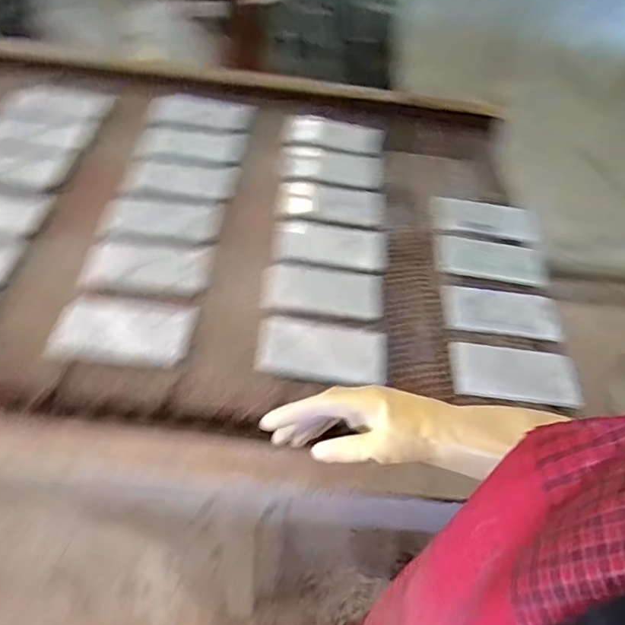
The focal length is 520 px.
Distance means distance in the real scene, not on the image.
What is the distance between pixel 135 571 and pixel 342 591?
48.9 cm

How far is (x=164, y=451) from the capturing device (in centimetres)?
59.4

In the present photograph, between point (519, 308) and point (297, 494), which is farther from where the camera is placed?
point (519, 308)

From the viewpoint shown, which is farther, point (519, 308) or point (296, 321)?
point (519, 308)

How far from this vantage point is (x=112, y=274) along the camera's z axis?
782 millimetres

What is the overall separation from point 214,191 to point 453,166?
105.9cm

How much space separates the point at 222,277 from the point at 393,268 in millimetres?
293

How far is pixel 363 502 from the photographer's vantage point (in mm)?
597

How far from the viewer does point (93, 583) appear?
1.184 metres

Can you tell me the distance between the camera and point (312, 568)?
1.247 meters

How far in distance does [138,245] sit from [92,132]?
0.347 metres

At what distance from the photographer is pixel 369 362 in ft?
2.335

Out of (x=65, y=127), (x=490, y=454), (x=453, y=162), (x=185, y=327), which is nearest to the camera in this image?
(x=490, y=454)

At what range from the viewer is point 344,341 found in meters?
0.725

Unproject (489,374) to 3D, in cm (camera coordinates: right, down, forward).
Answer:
(25.3, 8.9, 74.9)

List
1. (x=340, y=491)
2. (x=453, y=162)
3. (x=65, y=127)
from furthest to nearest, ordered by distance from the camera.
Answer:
(x=453, y=162) → (x=65, y=127) → (x=340, y=491)

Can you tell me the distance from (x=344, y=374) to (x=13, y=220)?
59.2cm

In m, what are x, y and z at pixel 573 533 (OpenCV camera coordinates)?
(0.137, 0.116, 0.274)

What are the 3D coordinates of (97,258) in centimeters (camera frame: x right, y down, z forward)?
(-32.7, -8.3, 80.0)

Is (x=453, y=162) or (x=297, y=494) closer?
(x=297, y=494)

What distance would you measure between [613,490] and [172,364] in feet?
1.729

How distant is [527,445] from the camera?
0.384 meters

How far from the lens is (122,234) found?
835 millimetres
